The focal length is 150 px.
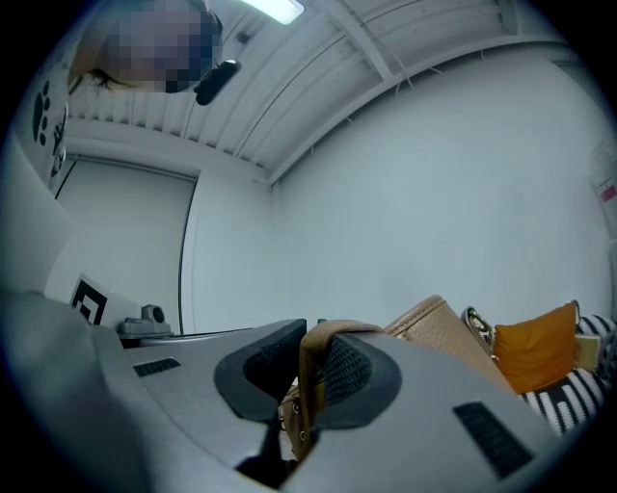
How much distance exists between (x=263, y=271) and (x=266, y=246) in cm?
31.8

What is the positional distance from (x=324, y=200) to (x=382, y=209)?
613 mm

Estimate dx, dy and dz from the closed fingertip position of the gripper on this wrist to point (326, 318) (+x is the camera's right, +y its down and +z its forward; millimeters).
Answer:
(159, 587, 1149)

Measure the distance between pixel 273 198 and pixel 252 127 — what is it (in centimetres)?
99.0

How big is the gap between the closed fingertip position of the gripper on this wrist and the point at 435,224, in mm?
1069

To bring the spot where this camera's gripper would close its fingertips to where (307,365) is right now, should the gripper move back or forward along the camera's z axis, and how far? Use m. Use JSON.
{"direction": "back", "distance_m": 0.019}

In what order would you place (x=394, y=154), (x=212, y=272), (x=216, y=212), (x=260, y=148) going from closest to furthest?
1. (x=394, y=154)
2. (x=212, y=272)
3. (x=216, y=212)
4. (x=260, y=148)

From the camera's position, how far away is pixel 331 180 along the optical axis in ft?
4.68

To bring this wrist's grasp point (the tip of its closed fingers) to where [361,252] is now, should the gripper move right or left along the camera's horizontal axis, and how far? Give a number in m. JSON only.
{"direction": "right", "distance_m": 0.415}

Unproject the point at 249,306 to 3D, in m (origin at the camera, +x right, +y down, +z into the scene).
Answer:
(-0.639, 0.618, 1.420)

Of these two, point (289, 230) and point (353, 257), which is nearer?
point (353, 257)

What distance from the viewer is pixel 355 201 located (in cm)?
120.9

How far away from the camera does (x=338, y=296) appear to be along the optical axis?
120.8 centimetres

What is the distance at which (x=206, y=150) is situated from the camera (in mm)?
1429

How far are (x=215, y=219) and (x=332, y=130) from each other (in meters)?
1.74

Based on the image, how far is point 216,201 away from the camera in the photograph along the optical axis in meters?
1.48

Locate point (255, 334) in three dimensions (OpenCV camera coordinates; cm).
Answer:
(-3.2, 5.2, 7.7)

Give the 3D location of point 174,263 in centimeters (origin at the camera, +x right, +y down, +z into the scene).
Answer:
(-140.0, 15.6, 119.7)

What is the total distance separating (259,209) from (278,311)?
4.334 ft

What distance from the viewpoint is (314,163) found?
1.64 meters

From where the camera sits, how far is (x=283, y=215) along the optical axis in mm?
1901

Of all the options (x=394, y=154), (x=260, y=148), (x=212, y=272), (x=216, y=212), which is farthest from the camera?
(x=260, y=148)

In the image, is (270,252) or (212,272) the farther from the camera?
(270,252)

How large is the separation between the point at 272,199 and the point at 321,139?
107.6 cm

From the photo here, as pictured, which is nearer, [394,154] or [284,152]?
[394,154]

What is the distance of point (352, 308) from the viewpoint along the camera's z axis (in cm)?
110.2

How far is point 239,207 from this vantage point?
166.9 centimetres
